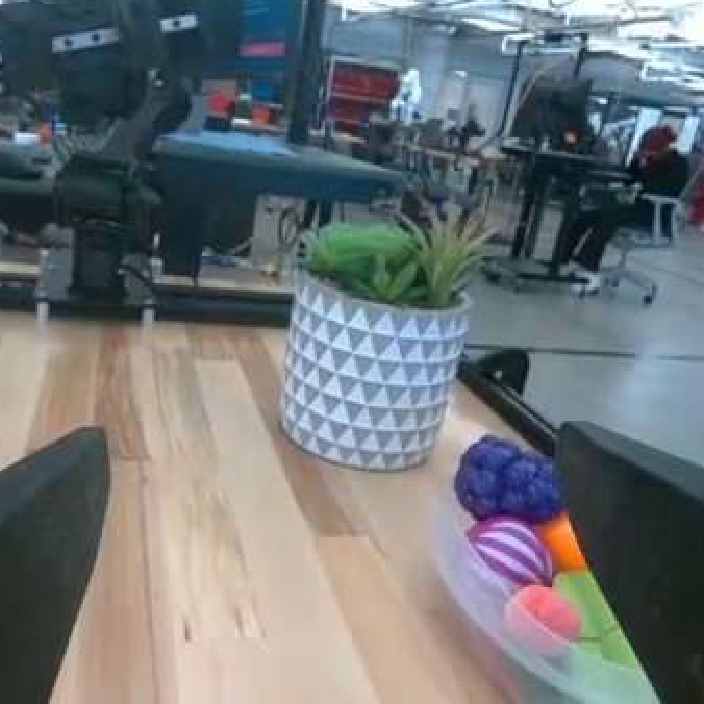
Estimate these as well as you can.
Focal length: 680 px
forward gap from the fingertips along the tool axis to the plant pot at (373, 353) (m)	0.329
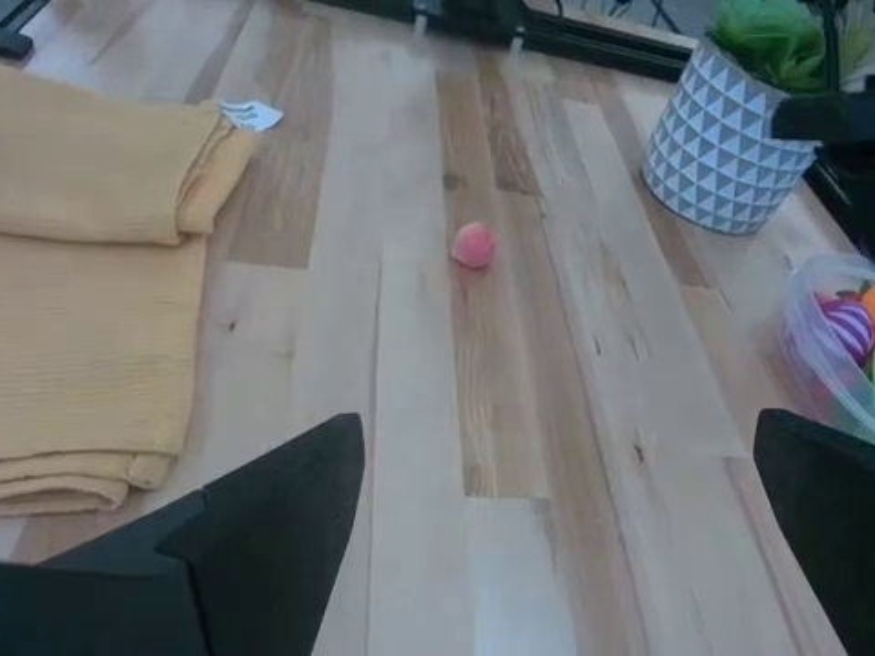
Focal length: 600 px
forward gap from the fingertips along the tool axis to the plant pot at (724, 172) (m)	0.391
